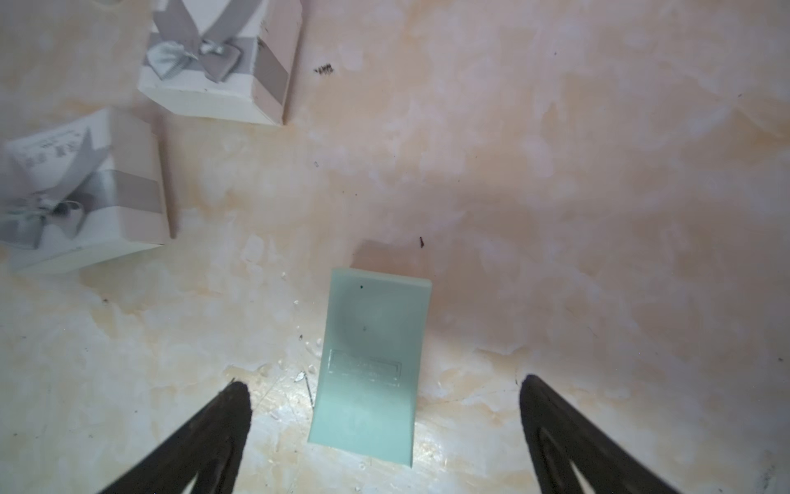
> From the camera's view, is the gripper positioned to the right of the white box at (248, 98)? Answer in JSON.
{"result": true}
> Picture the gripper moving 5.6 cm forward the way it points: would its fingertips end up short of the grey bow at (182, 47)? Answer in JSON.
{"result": true}
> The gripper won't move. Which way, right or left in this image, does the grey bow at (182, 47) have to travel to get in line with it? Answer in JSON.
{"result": "right"}
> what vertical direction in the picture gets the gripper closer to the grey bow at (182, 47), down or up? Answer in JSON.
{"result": "up"}
